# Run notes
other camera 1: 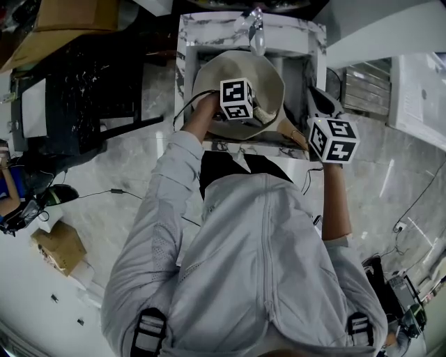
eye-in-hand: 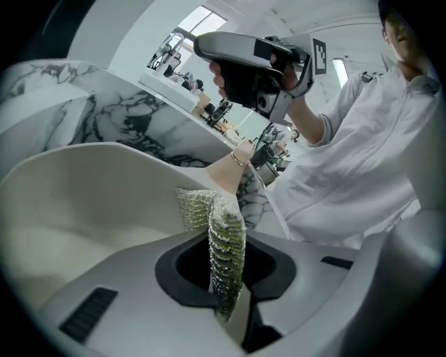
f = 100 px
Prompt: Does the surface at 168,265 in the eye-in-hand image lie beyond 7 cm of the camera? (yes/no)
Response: no

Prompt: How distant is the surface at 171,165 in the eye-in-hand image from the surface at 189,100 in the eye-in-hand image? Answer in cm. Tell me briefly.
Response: Roughly 46.7 cm in a straight line.

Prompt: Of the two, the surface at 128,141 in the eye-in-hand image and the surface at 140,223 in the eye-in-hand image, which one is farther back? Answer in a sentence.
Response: The surface at 128,141 in the eye-in-hand image is further away.

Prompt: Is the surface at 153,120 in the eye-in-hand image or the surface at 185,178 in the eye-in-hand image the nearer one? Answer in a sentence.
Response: The surface at 185,178 in the eye-in-hand image sits closer.

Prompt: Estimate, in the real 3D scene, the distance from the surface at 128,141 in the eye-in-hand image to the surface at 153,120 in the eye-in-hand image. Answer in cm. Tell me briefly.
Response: ~7.1 cm

